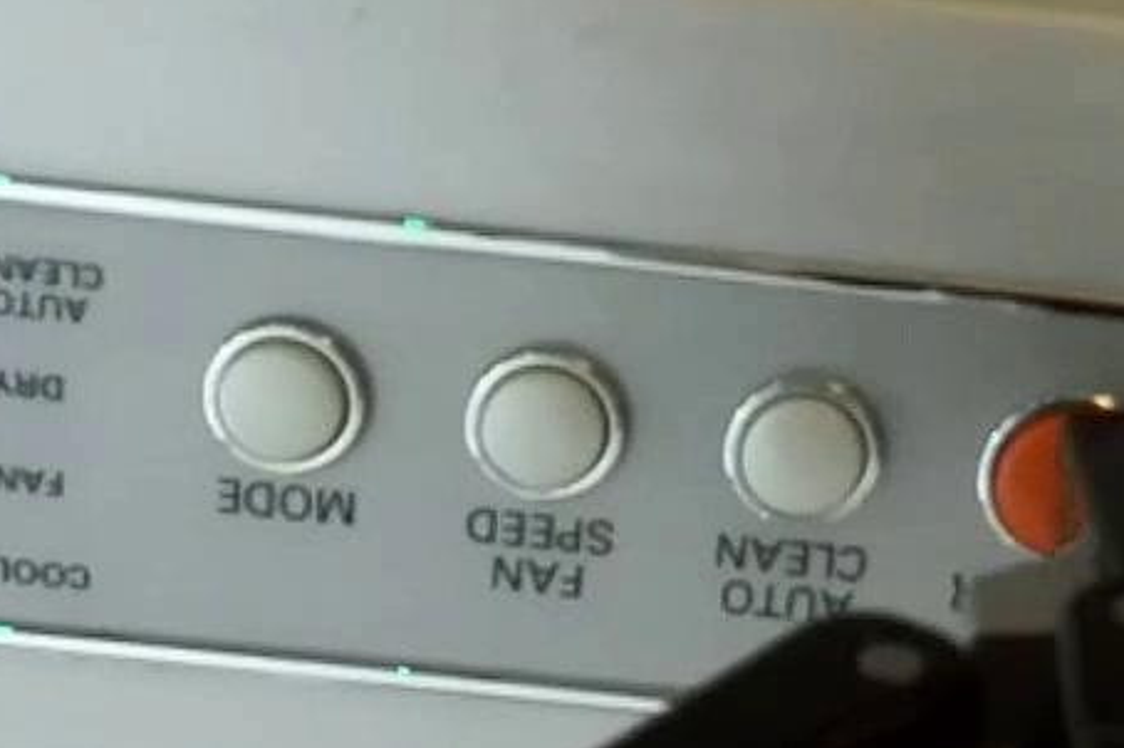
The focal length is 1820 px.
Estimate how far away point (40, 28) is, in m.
0.169
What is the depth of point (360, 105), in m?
0.171
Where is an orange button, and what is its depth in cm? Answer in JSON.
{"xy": [1028, 474], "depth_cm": 18.1}
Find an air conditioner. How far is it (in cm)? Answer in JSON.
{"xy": [622, 112], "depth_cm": 17.2}
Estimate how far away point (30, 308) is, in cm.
17.6
